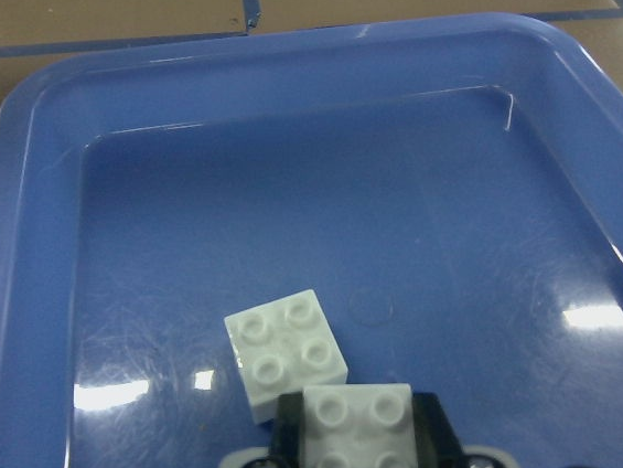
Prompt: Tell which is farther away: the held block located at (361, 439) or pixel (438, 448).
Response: The held block located at (361, 439)

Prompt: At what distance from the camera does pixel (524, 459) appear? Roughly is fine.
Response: 0.16 metres

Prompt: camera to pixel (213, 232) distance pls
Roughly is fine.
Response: 0.22 metres

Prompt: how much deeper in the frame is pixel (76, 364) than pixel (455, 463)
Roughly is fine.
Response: 0.07 metres

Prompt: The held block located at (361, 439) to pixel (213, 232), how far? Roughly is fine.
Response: 0.11 metres

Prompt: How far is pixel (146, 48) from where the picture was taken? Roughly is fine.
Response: 0.24 metres

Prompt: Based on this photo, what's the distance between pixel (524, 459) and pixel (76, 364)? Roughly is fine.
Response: 0.15 metres

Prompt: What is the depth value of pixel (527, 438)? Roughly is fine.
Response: 0.17 metres

